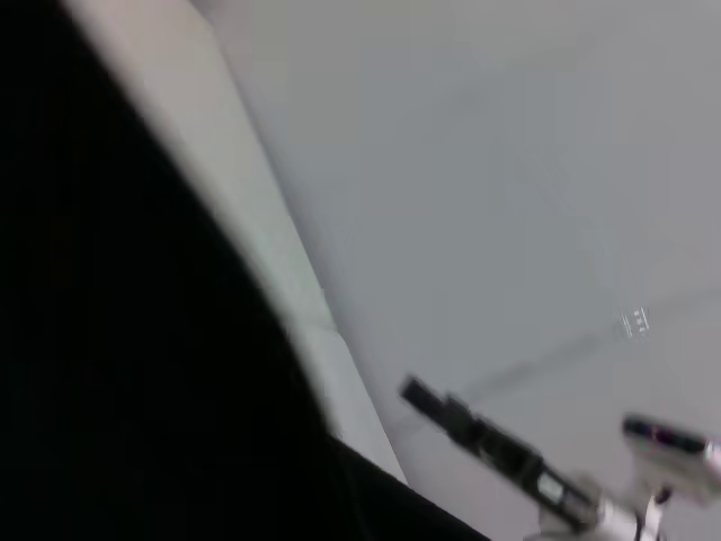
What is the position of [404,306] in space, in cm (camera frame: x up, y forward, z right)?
(-4.3, 91.2, 6.9)

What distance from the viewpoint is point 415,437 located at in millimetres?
886

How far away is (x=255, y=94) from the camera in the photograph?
1020 mm

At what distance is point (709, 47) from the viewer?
829 mm

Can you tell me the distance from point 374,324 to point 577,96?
1.281 feet

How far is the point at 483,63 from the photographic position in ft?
3.010

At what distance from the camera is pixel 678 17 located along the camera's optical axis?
84.4cm

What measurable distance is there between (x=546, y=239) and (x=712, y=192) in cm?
19.3

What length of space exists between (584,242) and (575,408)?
20.3 centimetres

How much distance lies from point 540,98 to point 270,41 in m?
0.403

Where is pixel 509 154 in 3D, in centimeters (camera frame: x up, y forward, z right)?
(15.4, 89.3, 20.3)

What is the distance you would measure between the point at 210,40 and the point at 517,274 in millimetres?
581

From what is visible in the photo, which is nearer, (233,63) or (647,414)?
(647,414)

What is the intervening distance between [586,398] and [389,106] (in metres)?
0.462

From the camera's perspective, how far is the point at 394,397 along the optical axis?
2.961 feet

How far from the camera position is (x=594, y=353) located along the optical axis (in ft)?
2.739

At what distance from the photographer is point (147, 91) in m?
0.724

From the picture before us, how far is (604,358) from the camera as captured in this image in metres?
0.830

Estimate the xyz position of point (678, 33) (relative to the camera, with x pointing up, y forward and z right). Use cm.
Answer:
(29.3, 84.3, 39.6)
